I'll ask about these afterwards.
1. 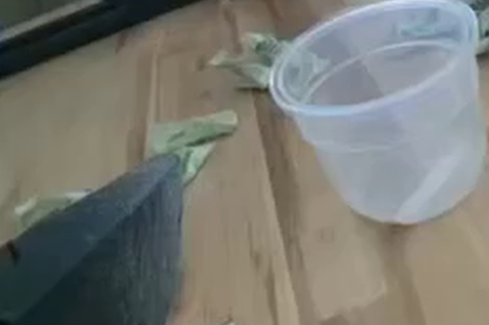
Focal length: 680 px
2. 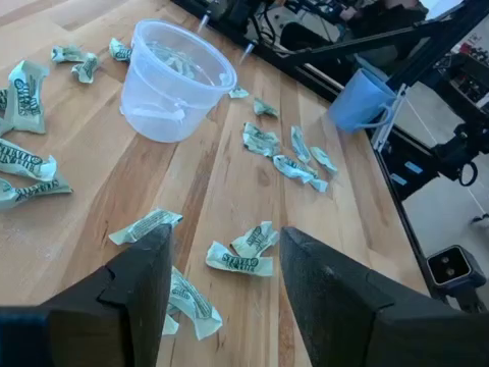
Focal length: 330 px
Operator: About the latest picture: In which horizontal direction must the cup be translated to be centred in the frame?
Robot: right
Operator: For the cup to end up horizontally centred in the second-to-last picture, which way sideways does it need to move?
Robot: left
